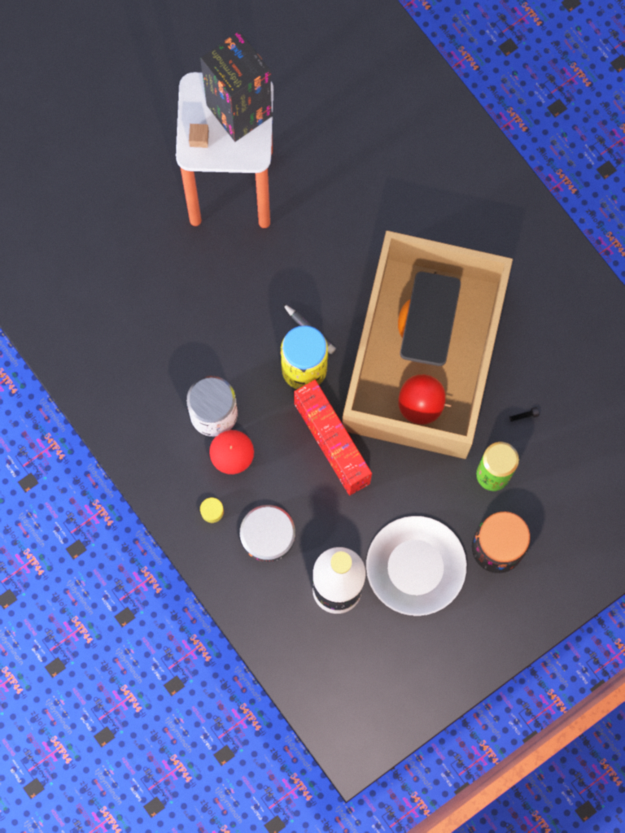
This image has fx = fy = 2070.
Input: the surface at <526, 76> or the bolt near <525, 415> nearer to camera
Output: bolt near <525, 415>
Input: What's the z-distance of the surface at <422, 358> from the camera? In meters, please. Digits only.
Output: 3.18
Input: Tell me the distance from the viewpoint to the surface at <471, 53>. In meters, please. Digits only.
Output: 4.07
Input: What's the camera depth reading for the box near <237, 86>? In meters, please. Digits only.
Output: 2.87
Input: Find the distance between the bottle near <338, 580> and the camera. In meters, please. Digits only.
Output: 2.98
